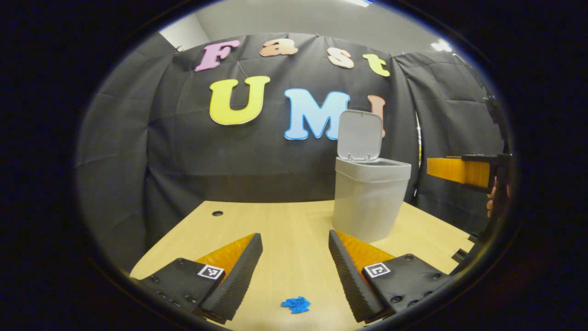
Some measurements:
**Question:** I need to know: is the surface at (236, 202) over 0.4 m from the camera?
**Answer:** yes

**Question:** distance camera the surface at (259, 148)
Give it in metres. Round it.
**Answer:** The depth is 0.76 m.

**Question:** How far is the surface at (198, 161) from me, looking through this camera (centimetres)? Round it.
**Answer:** 73 cm, roughly.

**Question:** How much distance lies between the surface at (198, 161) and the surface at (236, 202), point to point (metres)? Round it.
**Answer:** Around 0.36 m, point to point.

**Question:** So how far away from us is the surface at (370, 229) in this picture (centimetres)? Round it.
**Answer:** I'd estimate 39 cm.

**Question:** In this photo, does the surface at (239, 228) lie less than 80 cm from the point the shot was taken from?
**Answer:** yes

